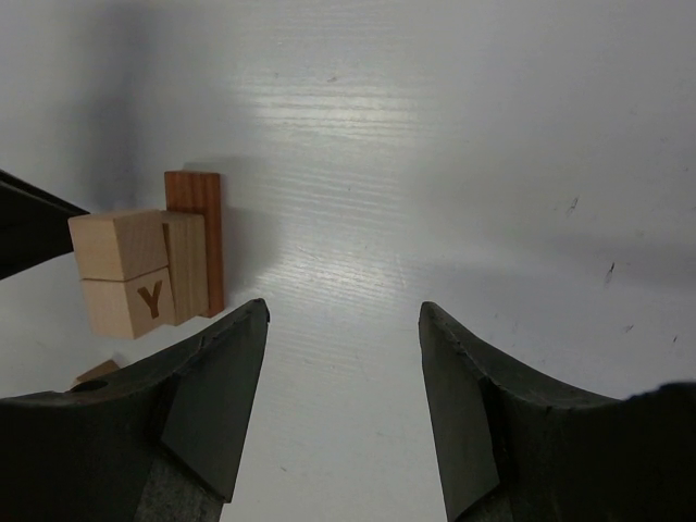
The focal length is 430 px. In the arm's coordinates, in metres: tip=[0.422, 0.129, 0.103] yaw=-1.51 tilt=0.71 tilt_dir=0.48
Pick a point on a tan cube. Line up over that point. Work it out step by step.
Tan cube: at (128, 309)
Spot straight below the gripper: (403, 257)
Gap right in the picture: about -0.115 m
Gap up in the picture: about -0.018 m
Picture right, in the arm's axes = (cos(yaw), sin(yaw)) = (cos(-1.51), sin(-1.51)) = (0.061, -0.998)
Picture up, in the arm's axes = (-sin(yaw), cos(yaw)) = (0.998, 0.061)
Move = gap right * picture right + gap up * picture up = -0.115 * (0.061, -0.998) + (-0.018) * (0.998, 0.061) = (-0.025, 0.114) m
New position = tip + move = (0.422, 0.129) + (-0.025, 0.114) = (0.397, 0.243) m
Length of the move = sqrt((-0.025)^2 + 0.114^2) = 0.117 m
Lined up already (within 0.02 m)? 0.117 >= 0.02, so no
